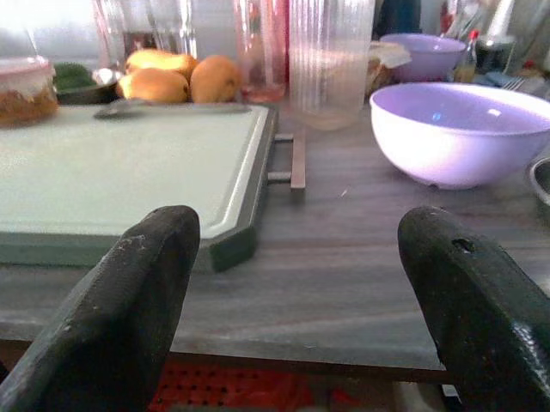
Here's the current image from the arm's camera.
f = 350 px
Operator: Between point (510, 286) and point (310, 93), what's closest to the camera? Reply in plain English.
Robot: Point (510, 286).
Operator: Looking from the camera, how much further away is point (124, 90) than point (229, 273) in mm? Reply in plain English.
Robot: Depth difference is 286 millimeters.
Operator: Which is closer: point (404, 262), point (419, 187)? Reply in plain English.
Robot: The nearer one is point (404, 262).
Operator: what is distance between point (229, 273) and point (251, 232)
Report lengths in mm. Reply in plain English.
Robot: Roughly 28 millimeters in a straight line.
Operator: How far from the camera would you say point (251, 232) is in mm? Reply in plain English.
Robot: I'd say 215 millimeters.
Operator: How far would I have to move to get from point (124, 90) to point (404, 262) in a straight line in mm? Reply in plain English.
Robot: Around 502 millimeters, point to point.
